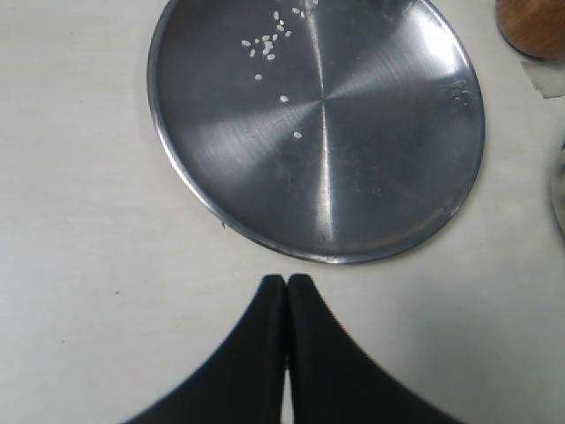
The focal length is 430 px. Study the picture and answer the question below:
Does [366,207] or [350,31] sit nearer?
[366,207]

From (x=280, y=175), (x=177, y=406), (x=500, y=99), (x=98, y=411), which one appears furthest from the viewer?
(x=500, y=99)

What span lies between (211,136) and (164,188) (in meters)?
0.038

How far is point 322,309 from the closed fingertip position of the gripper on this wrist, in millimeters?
26

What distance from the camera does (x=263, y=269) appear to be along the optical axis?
22.7cm

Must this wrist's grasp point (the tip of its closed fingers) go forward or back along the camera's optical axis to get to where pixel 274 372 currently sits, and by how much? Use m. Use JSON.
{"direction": "back", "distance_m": 0.046}

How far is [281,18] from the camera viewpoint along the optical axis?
0.881ft

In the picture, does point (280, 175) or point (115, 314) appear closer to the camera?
point (115, 314)

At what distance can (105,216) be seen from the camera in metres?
0.216

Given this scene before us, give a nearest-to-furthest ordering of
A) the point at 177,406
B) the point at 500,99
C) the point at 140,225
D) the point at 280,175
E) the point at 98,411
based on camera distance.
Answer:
the point at 177,406, the point at 98,411, the point at 140,225, the point at 280,175, the point at 500,99

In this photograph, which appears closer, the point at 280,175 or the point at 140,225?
the point at 140,225

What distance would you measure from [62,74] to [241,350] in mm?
206

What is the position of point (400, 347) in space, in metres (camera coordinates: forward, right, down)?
(0.233, 0.064, 0.083)

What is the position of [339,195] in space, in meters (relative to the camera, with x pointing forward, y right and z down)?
(0.245, 0.033, 0.002)

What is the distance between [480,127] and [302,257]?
145mm

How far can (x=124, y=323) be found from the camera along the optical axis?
204 millimetres

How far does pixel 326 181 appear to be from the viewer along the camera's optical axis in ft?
0.807

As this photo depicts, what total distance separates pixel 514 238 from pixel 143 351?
0.728 feet

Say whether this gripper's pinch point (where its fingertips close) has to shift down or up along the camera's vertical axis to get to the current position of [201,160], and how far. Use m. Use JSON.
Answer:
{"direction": "up", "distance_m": 0.049}

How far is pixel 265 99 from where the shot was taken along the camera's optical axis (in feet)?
0.826

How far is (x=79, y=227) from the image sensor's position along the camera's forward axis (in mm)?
211

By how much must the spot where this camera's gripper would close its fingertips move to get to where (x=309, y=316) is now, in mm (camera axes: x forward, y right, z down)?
(-28, 4, -6)

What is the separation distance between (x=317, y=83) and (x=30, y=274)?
0.182 m

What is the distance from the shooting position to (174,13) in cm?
24.0

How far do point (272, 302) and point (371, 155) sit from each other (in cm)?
17.5

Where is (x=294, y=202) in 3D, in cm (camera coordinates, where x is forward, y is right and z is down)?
(23.7, 0.7, 0.6)

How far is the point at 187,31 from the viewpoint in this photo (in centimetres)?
24.5
